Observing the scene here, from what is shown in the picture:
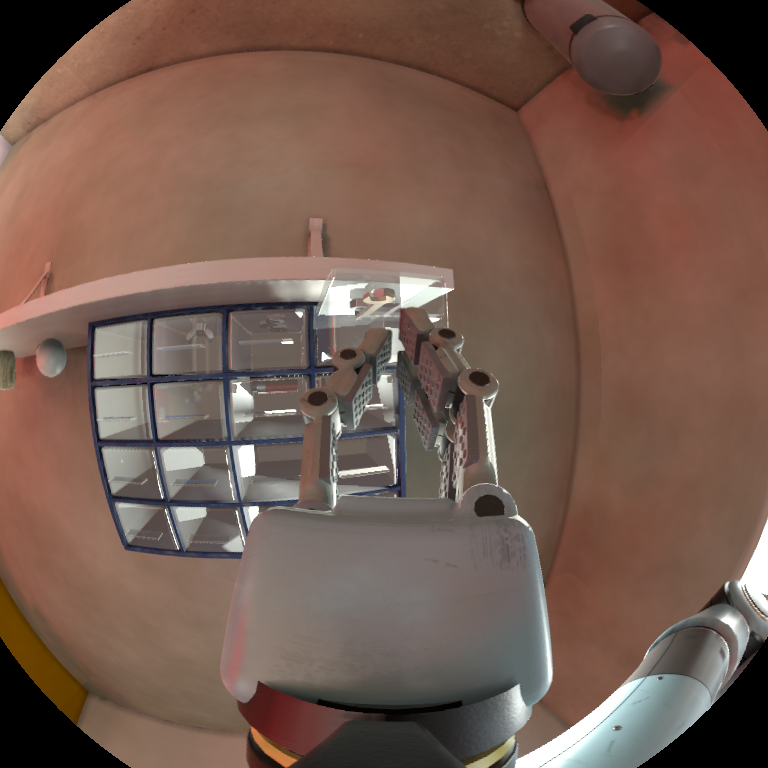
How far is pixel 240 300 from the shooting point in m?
0.25

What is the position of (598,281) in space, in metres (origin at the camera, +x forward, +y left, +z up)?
(0.567, -0.592, 0.283)

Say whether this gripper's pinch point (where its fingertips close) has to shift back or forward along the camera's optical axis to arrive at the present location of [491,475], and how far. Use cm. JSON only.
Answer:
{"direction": "back", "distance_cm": 7.5}

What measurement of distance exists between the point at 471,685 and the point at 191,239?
0.59 metres

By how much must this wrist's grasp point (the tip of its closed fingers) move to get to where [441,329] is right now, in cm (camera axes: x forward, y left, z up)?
(-2.8, -1.9, 0.6)

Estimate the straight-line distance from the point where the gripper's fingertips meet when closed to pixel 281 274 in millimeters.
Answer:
132

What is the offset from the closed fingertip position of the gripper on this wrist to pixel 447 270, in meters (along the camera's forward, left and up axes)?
(0.109, -0.057, 0.095)

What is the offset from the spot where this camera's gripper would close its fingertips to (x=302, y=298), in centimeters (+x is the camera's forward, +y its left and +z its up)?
(12.5, 9.0, 7.1)

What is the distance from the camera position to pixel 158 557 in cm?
35.3

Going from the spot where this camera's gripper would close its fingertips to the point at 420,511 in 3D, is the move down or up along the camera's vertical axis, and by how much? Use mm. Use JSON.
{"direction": "down", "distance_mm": 47}

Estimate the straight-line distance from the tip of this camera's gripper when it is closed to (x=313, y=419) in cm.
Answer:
6.4

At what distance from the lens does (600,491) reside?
0.58 m

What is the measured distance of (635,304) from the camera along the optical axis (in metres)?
0.47

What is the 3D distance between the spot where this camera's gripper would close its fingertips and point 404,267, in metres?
0.13

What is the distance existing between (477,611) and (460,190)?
73.1 centimetres

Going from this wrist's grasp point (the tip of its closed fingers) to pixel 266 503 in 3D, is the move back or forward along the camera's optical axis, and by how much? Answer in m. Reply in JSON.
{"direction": "forward", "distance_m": 0.128}

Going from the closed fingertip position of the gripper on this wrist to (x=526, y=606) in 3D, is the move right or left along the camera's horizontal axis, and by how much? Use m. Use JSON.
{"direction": "right", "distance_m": 0.022}

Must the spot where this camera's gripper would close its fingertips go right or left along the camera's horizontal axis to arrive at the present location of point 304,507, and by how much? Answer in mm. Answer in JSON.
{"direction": "left", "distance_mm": 28}

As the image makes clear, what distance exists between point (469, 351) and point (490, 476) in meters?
0.51

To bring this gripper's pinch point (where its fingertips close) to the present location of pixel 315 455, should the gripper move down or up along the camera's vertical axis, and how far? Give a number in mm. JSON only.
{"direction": "down", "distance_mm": 40}
